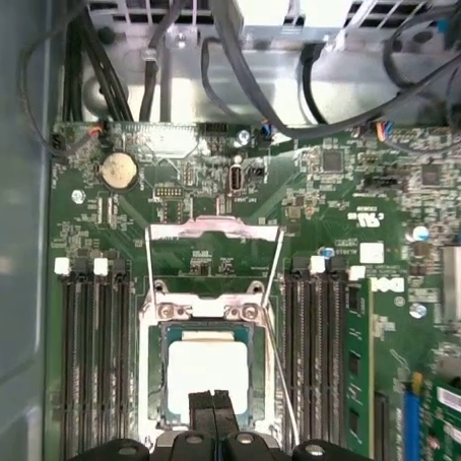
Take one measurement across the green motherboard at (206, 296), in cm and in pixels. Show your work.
Actual size ≈ 22.7 cm
Endpoints: (47, 293), (445, 302)
Size in the image = √((445 − 47)² + (302 − 293)²) = 398 px
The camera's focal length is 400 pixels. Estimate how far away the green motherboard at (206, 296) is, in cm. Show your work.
Depth = focal length × actual size ÷ size in the image = 400 × 22.7 ÷ 398 = 22.8 cm
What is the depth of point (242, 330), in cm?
22.1
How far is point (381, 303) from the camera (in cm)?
22.9
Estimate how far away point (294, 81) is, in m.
0.25
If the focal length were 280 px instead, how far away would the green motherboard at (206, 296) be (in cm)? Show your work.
Depth = focal length × actual size ÷ size in the image = 280 × 22.7 ÷ 398 = 16.0 cm
